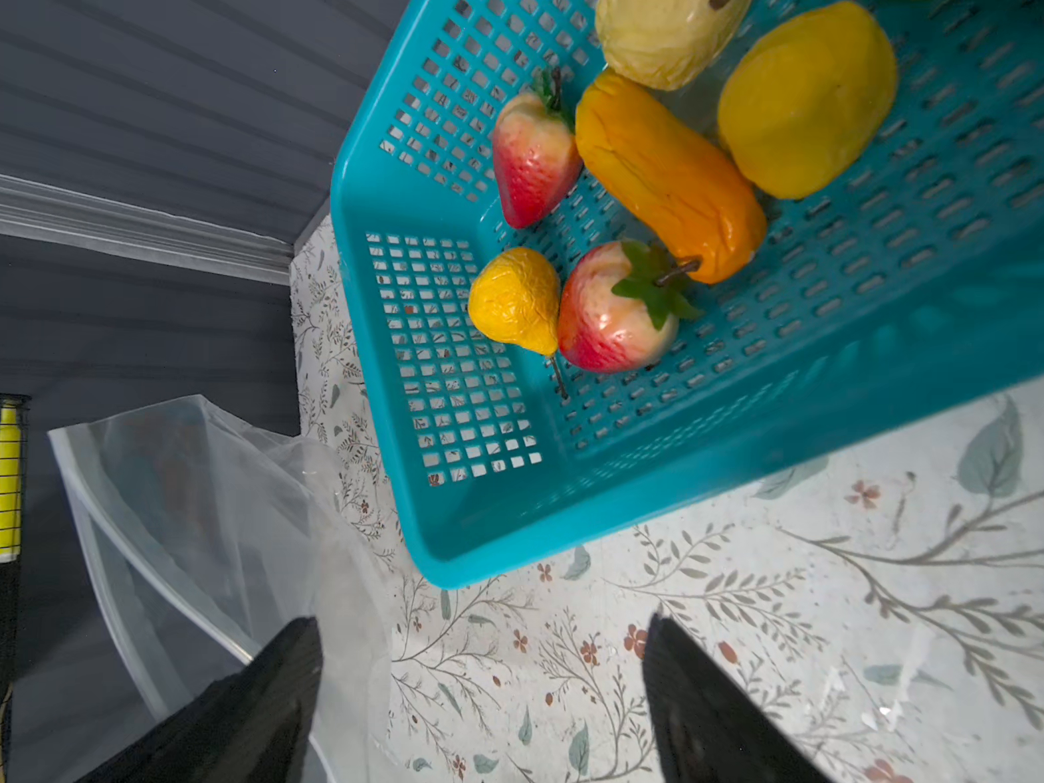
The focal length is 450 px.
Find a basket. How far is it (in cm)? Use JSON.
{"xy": [955, 272], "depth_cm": 16.0}
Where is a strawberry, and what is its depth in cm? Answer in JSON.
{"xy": [535, 145], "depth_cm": 24.7}
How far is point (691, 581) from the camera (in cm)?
22.7
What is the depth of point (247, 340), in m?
0.65
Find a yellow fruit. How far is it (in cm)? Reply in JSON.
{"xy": [809, 92], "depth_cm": 15.2}
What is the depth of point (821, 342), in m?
0.19
